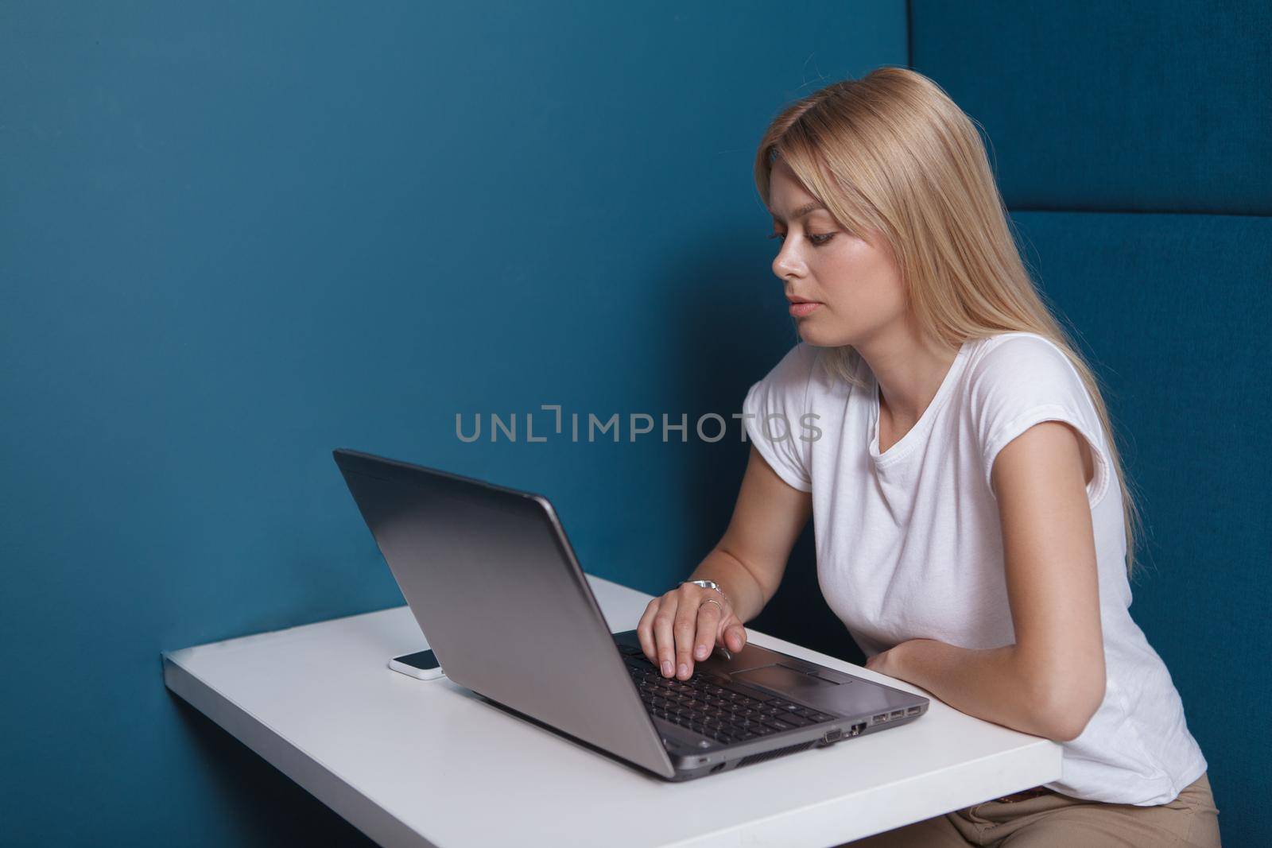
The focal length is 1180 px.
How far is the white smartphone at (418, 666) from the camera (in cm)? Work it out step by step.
Opposite edges: (389, 668), (435, 657)
Physical span across the line of sight ~ 4.8 cm
Span in the image = sqrt((435 - 389)**2 + (668 - 657)**2) = 47 px
Distance from the camera = focal length * physical span / span in the image = 1180 * 4.8 / 47 = 120.5 cm
